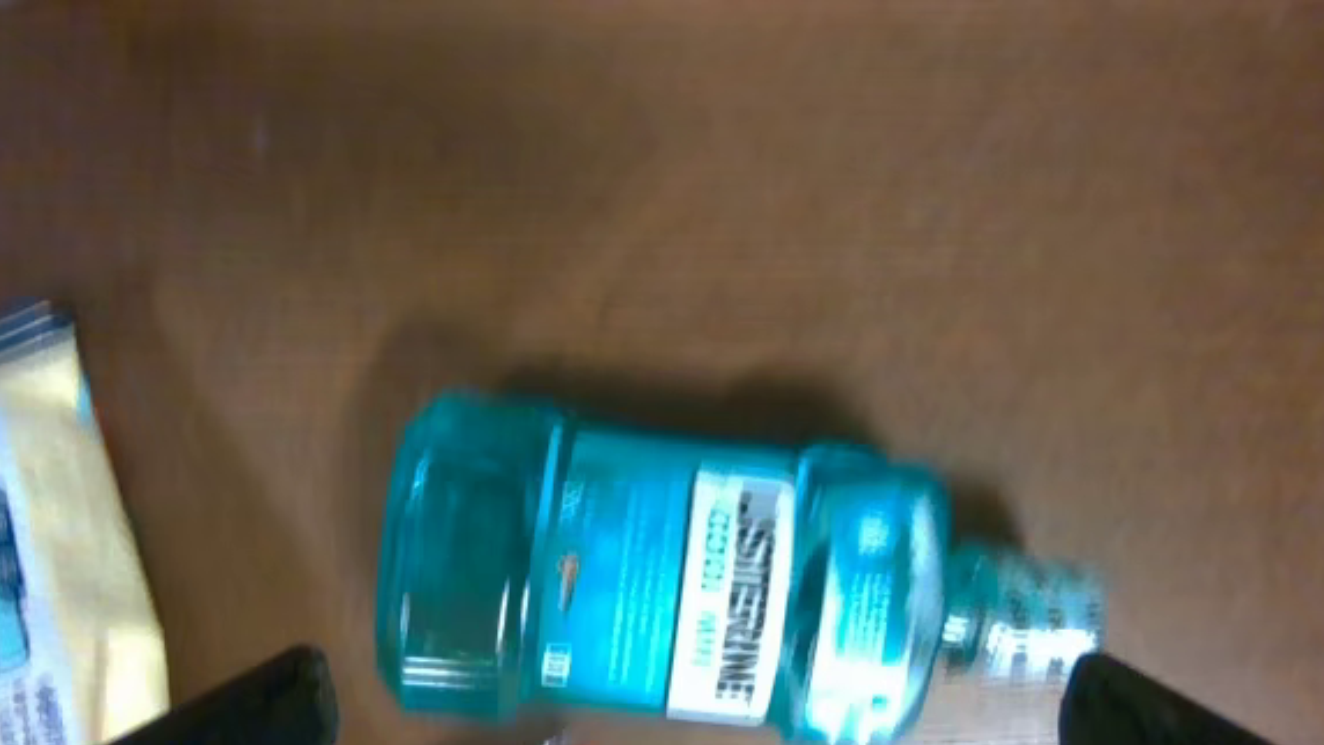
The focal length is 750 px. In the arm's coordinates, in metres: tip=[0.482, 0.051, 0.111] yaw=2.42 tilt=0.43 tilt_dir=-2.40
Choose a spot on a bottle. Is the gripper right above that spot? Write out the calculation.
Bottle: pixel (679, 577)
Where the gripper would land: (678, 567)
Gap right in the image ≈ 0.001 m
Gap up in the image ≈ -0.002 m
Image right, in the arm's axes = (cos(yaw), sin(yaw)) = (cos(2.42), sin(2.42)) = (-0.751, 0.661)
Image up, in the arm's axes = (-sin(yaw), cos(yaw)) = (-0.661, -0.751)
Move = gap right × image right + gap up × image up = 0.001 × (-0.751, 0.661) + (-0.002) × (-0.661, -0.751) = (0.001, 0.002) m
Target = tip + move = (0.482, 0.051) + (0.001, 0.002) = (0.483, 0.053) m
Distance to move = √(0.001² + 0.002²) = 0.002 m
Lined up (within 0.02 m)? 0.002 < 0.02, so yes
